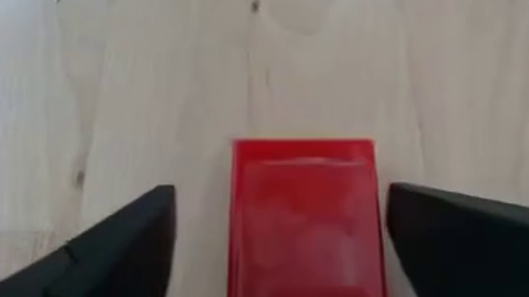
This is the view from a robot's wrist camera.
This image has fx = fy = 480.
### How far should the hand move laterally to line up with the red block in centimetres? Use signs: + is right.
+0.3

### Give me the depth of the red block. In centimetres, please.
10.3

